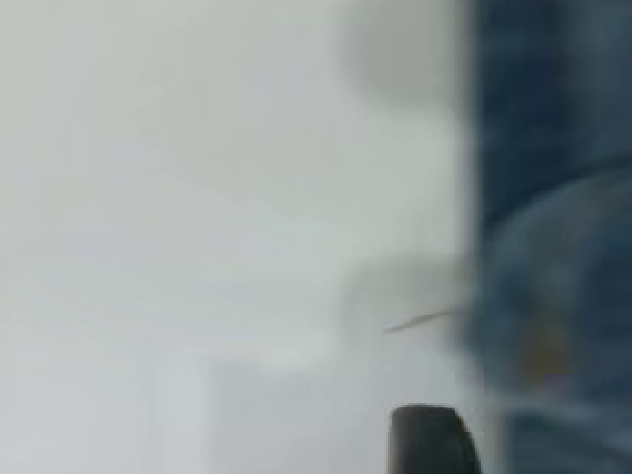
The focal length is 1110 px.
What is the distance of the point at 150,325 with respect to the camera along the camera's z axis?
208mm

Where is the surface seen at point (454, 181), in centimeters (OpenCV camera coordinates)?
(2.4, -1.0, 19.6)

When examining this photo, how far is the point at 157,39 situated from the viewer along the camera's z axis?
204 millimetres

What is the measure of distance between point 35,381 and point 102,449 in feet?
0.06

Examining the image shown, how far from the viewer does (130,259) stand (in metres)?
0.21

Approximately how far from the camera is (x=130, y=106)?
0.21 metres

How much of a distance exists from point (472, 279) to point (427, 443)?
0.277ft

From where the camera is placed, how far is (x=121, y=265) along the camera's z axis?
0.21m

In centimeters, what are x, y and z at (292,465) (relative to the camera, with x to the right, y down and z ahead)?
(-0.4, 4.2, 20.5)

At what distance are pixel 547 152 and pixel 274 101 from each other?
49 mm

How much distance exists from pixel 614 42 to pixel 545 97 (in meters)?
0.01

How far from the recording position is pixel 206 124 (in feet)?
0.67

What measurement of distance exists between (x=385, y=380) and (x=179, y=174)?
0.05 m

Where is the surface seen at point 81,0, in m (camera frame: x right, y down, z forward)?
(-0.044, -0.044, 0.206)

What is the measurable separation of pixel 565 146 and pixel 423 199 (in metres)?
0.03

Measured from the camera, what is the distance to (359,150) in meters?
0.20

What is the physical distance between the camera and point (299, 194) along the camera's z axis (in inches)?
7.93

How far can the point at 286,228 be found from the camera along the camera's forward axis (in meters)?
0.20
